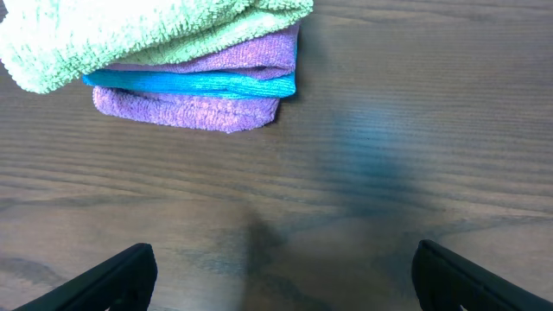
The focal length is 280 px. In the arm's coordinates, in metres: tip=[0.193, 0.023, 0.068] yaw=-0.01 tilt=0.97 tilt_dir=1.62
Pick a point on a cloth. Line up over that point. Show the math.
Cloth: pixel (210, 113)
Spot straight below the gripper: (287, 279)
Error right in the picture ~ -0.058 m
Error up in the picture ~ 0.116 m
Picture right, in the arm's axes = (cos(yaw), sin(yaw)) = (cos(-0.01), sin(-0.01)) = (1.000, -0.010)
Picture up, in the arm's axes = (-sin(yaw), cos(yaw)) = (0.010, 1.000)
Move = error right * picture right + error up * picture up = -0.058 * (1.000, -0.010) + 0.116 * (0.010, 1.000) = (-0.057, 0.117) m
New position = tip + move = (0.193, 0.023) + (-0.057, 0.117) = (0.136, 0.140) m
Distance to move = sqrt((-0.057)**2 + 0.117**2) = 0.130 m
Lined up to begin with (within 0.02 m)? 0.130 >= 0.02, so no
